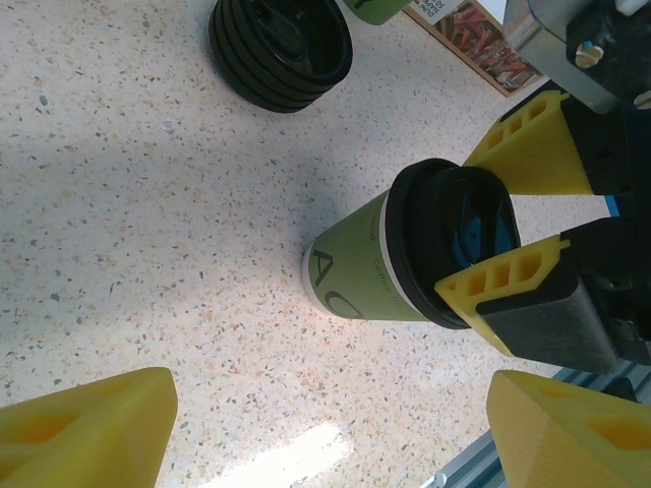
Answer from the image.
The depth of the dark-green paper cup at [356, 281] is 212 mm.
A string stretched from the lid at [448, 244] to the dark-green paper cup at [356, 281] would measure 57 mm.
For the point at [338, 135] versus the lid at [448, 244], the deeper object is the point at [338, 135].
Measured from the camera, the point at [397, 400] is 294 mm away.
